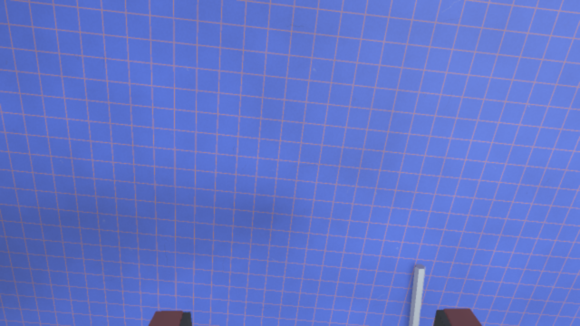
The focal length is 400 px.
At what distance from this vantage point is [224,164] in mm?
194

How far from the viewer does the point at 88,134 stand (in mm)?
189

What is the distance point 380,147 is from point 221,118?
2.95 inches

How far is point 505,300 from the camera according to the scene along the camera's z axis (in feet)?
0.741

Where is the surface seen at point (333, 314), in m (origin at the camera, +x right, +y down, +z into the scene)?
(0.025, 0.087, 0.231)

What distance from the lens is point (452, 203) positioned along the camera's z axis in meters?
0.202

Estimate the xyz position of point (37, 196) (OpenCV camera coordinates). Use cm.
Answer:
(-12.6, 1.7, 20.2)

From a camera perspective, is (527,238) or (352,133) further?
(527,238)

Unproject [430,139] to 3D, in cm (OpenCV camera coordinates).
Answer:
(6.6, -1.1, 18.8)

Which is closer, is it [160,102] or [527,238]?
[160,102]

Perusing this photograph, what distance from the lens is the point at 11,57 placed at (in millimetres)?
175

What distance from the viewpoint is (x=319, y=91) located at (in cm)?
18.0

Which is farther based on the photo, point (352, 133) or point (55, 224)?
point (55, 224)

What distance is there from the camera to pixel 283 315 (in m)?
0.232

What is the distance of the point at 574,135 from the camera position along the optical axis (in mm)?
187

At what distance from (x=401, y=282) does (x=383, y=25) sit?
5.32 inches

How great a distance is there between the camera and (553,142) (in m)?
0.188

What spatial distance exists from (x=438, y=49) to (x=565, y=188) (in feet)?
0.320

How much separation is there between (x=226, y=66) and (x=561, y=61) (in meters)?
0.144

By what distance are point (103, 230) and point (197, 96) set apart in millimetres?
90

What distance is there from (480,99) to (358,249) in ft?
0.311
